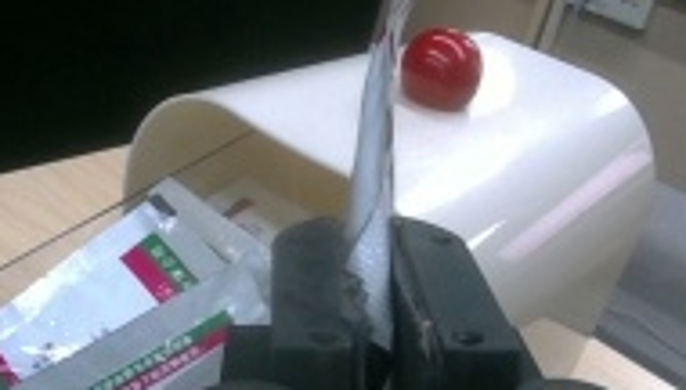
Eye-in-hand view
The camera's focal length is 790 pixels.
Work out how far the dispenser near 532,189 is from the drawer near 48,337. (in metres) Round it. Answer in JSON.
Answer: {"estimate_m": 0.14}
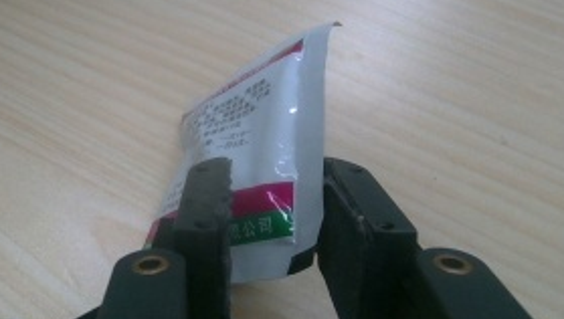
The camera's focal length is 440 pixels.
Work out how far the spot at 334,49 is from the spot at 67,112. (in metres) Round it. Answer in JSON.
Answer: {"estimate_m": 0.12}
